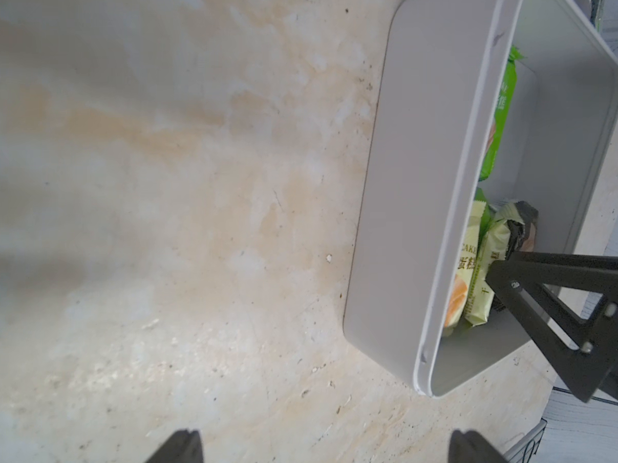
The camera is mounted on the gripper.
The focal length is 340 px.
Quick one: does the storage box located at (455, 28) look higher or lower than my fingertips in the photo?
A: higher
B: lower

A

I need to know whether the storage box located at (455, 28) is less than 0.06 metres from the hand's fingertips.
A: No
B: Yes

A

